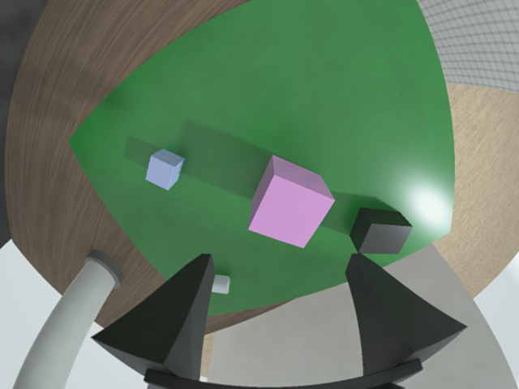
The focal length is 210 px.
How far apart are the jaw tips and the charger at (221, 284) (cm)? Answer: 20
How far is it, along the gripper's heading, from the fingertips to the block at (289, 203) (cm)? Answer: 7
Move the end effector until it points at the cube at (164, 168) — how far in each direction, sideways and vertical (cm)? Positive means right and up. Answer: -11, +2
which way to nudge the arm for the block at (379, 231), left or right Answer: right
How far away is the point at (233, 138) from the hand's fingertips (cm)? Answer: 14
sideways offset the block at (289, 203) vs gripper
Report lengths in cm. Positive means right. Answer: +1
